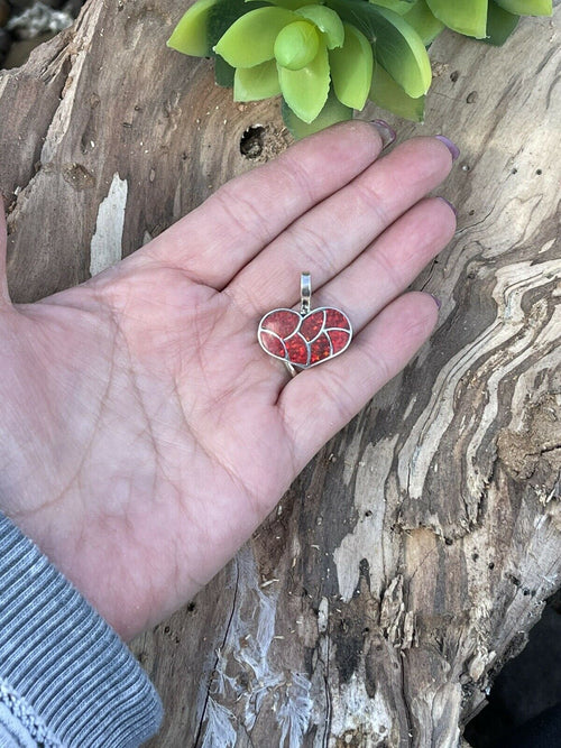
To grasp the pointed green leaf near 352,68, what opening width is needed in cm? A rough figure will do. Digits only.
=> 1
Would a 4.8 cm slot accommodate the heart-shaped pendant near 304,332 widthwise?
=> yep
